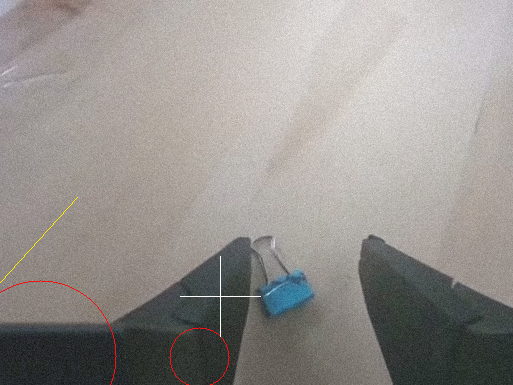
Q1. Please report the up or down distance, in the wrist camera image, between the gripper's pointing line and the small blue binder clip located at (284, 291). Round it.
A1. 1 cm down

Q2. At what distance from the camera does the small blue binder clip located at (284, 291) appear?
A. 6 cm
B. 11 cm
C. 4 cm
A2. B

